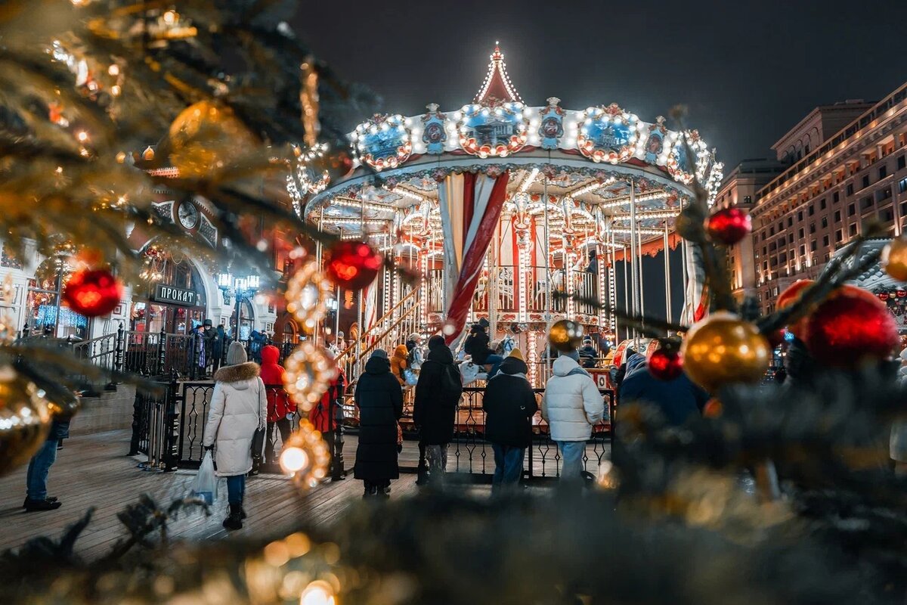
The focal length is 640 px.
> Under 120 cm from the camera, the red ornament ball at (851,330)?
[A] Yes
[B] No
[A]
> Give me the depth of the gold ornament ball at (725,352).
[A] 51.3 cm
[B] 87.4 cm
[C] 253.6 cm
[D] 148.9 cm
[A]
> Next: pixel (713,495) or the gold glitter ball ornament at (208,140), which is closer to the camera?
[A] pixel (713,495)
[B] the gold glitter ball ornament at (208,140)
[A]
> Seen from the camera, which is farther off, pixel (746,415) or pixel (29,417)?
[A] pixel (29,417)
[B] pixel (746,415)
[A]
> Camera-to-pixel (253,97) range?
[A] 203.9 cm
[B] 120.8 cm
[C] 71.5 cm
[C]
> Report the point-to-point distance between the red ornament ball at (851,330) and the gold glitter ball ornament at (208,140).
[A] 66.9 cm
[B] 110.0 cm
[A]
